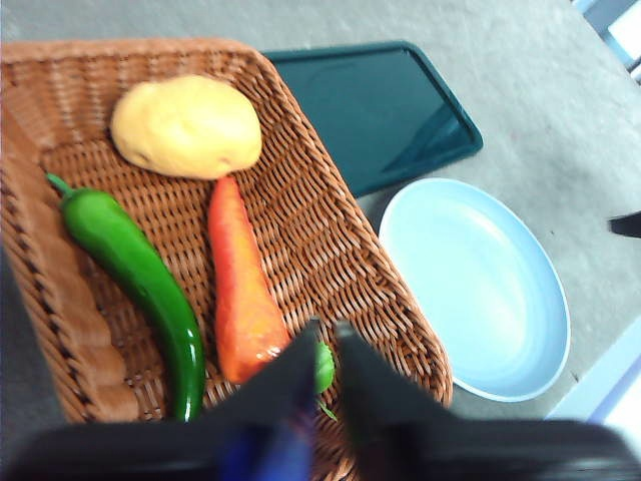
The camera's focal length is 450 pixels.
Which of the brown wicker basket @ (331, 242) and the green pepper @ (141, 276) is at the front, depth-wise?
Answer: the green pepper
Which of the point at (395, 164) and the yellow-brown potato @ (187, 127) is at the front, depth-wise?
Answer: the yellow-brown potato @ (187, 127)
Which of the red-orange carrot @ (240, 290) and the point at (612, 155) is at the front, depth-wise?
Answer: the red-orange carrot @ (240, 290)
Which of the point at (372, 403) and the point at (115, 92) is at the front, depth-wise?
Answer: the point at (372, 403)
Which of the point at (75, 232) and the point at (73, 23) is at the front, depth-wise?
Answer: the point at (75, 232)
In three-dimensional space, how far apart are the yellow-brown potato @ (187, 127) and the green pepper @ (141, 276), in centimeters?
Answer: 9.4 centimeters
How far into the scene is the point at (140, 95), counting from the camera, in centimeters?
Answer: 27.7 centimeters
